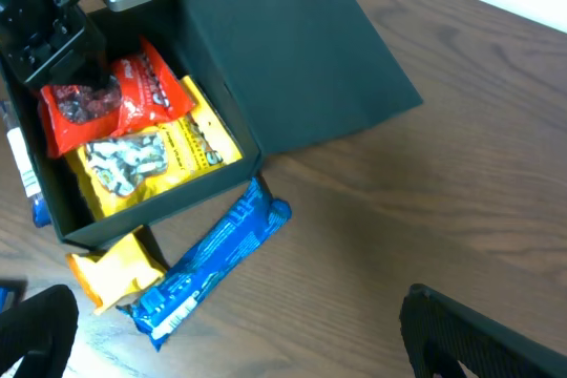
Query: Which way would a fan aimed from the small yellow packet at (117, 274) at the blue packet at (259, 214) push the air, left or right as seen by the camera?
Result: Right
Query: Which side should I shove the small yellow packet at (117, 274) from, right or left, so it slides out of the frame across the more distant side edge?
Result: Left
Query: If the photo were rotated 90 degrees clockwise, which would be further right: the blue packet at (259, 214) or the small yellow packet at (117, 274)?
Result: The blue packet
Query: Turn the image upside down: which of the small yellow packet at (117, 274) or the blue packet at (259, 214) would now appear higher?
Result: The small yellow packet
